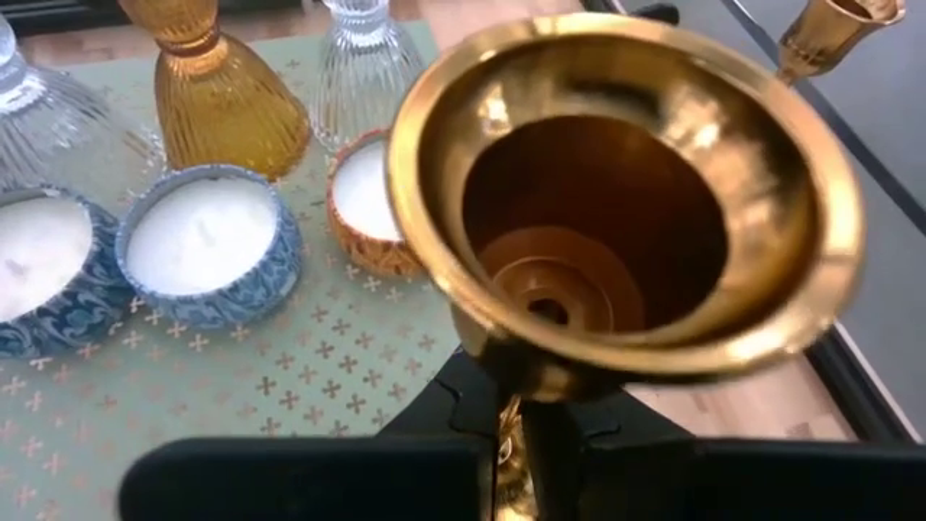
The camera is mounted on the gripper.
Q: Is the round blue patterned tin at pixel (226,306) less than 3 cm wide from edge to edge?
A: no
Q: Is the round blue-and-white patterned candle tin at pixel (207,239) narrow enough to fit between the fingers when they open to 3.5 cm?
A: no
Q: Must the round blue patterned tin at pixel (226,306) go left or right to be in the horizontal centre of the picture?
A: right
